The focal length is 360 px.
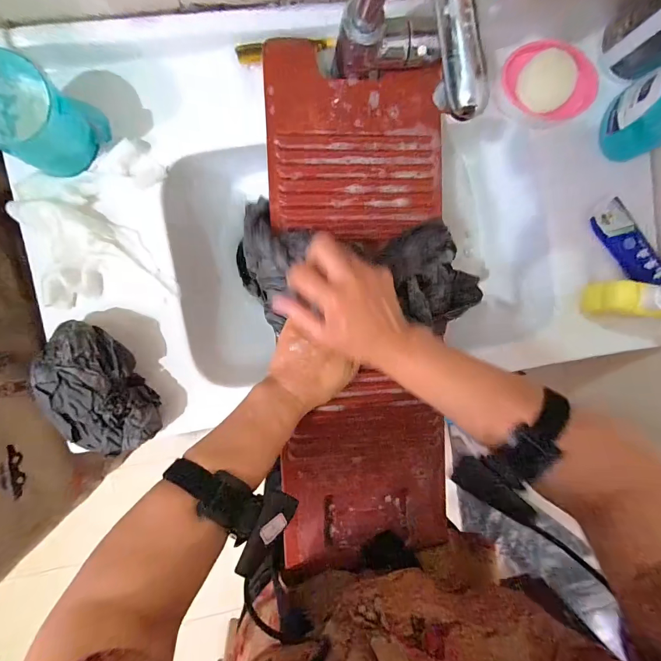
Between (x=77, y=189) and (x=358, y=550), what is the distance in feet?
1.77

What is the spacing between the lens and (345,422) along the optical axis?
16.84 inches

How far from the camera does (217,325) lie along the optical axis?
1.640 feet

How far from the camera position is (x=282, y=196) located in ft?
1.33

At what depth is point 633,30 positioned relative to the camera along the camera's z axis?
41.6 centimetres

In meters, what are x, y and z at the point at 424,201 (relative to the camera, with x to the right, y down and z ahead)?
(0.110, -0.150, 0.417)

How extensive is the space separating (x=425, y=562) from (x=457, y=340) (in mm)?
308

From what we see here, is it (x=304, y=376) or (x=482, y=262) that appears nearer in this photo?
(x=304, y=376)

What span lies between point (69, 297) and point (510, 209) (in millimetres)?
583

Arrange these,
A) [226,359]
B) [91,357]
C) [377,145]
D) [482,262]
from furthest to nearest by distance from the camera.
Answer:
[482,262]
[226,359]
[377,145]
[91,357]

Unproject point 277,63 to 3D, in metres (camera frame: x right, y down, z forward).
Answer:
(-0.059, -0.296, 0.396)

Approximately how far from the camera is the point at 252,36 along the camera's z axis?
15.77 inches

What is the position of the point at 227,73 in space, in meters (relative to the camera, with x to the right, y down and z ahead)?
(-0.121, -0.300, 0.417)

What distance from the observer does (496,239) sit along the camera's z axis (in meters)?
0.54

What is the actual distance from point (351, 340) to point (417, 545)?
29.7cm

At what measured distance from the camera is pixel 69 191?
0.40 m

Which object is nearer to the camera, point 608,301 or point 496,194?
point 608,301

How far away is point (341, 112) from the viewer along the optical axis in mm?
402

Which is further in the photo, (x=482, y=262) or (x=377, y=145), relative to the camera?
(x=482, y=262)

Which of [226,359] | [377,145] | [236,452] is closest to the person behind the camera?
[236,452]

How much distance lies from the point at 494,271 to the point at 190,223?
0.45 m

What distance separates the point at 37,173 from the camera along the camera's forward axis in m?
0.40

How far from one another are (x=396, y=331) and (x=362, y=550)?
293mm
